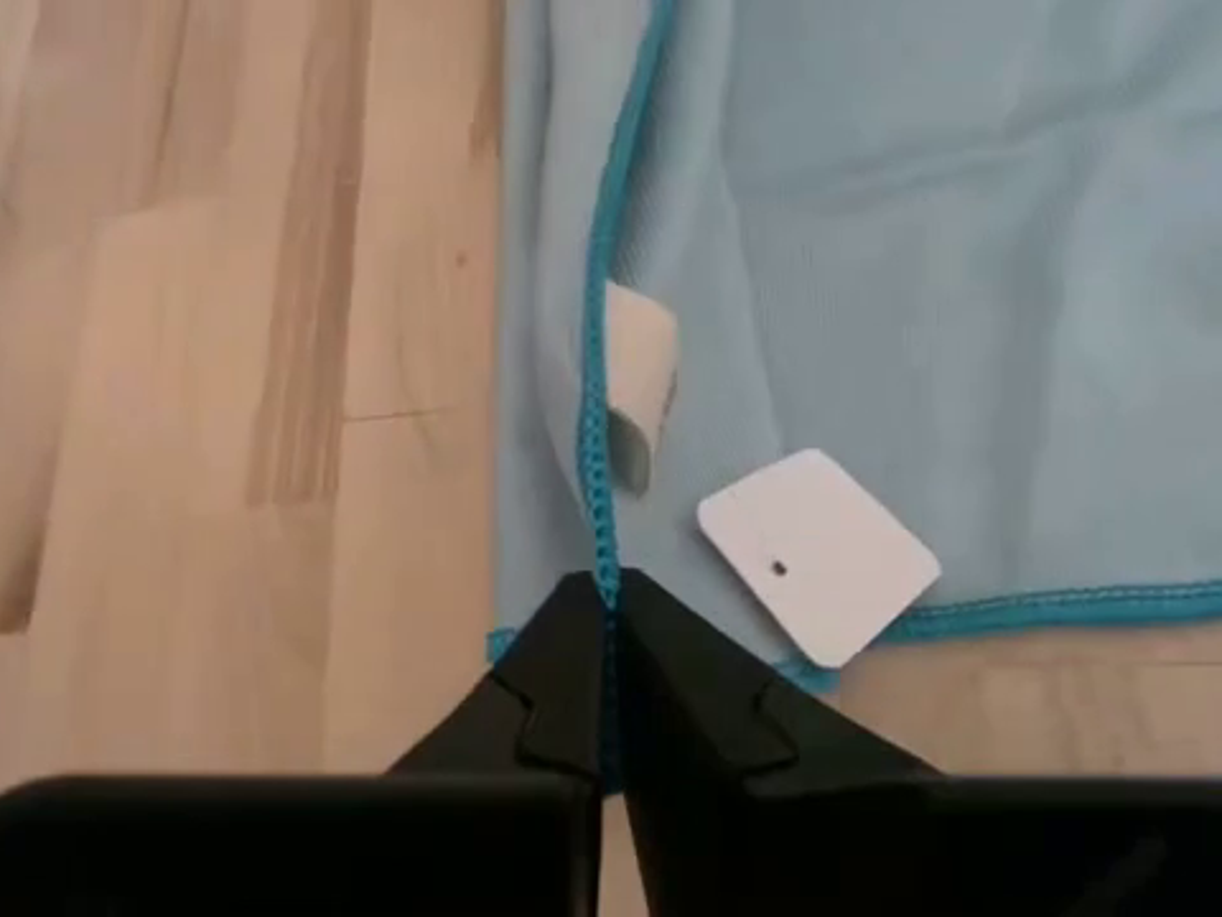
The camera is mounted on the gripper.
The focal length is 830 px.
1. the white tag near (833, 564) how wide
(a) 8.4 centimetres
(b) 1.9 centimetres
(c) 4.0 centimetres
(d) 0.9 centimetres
c
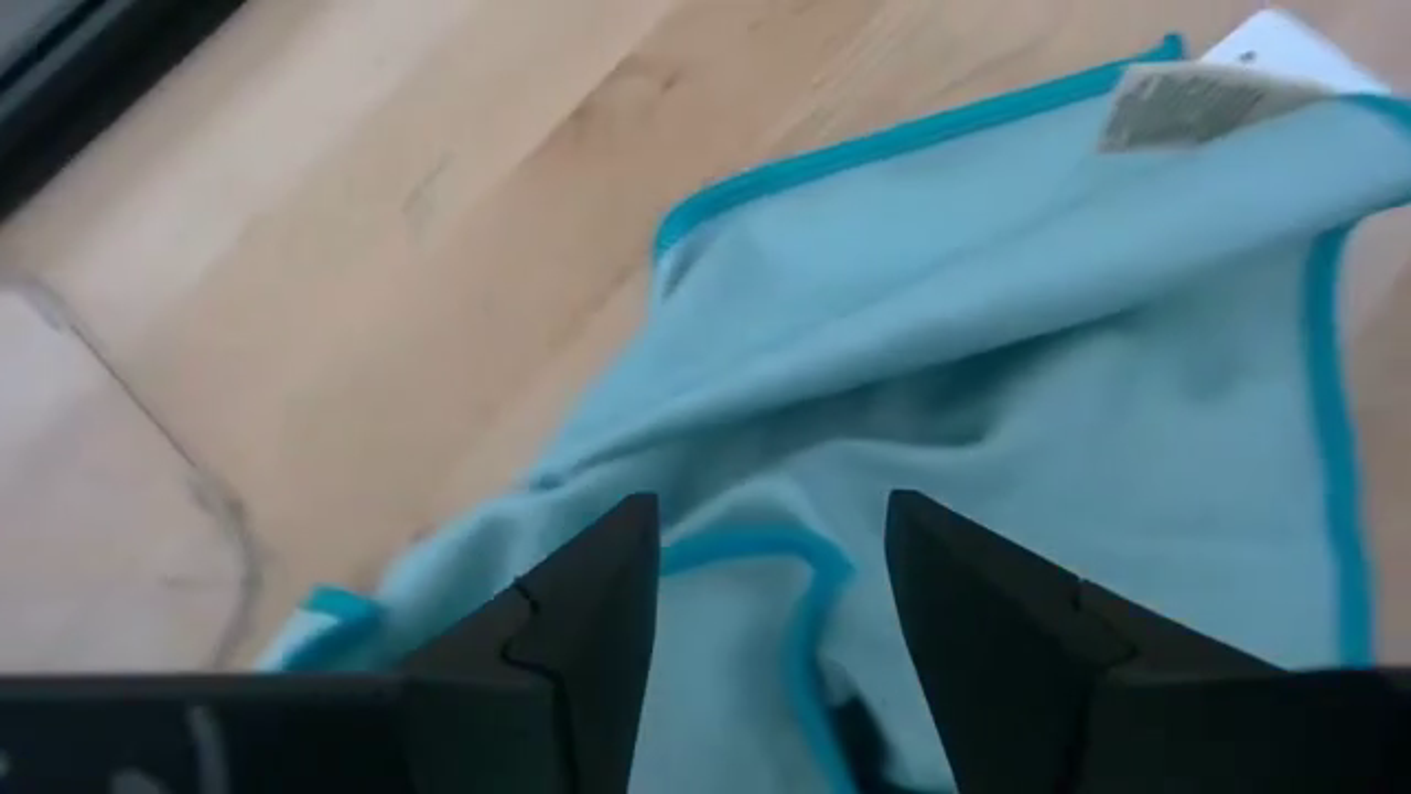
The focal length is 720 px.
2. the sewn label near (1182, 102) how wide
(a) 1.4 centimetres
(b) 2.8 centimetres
a
